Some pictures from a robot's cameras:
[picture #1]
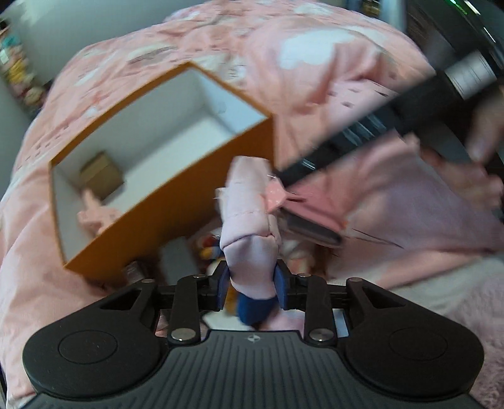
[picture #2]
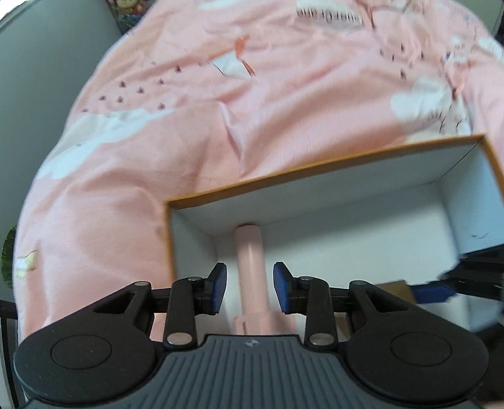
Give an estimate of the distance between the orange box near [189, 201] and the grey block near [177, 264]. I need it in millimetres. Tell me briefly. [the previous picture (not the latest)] Approximately 73 millimeters.
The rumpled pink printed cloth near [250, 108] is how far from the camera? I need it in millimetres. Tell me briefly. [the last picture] 317 millimeters or so.
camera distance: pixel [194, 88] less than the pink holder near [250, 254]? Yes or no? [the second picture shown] no
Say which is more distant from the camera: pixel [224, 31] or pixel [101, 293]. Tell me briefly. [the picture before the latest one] Pixel [224, 31] is deeper.
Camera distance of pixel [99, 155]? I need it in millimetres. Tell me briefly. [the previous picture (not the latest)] That's 337 millimeters.
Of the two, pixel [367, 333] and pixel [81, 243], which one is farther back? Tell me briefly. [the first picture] That's pixel [81, 243].
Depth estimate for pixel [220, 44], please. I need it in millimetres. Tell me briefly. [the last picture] Depth: 410 millimeters.
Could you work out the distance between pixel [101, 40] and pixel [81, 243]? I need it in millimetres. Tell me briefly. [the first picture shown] Roughly 2122 millimeters in a straight line.
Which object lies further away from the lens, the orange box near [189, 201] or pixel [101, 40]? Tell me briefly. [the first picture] I'd go with pixel [101, 40].
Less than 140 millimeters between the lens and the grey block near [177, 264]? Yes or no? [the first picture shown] no
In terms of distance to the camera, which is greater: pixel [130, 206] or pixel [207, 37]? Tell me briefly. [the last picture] Pixel [207, 37], by depth.
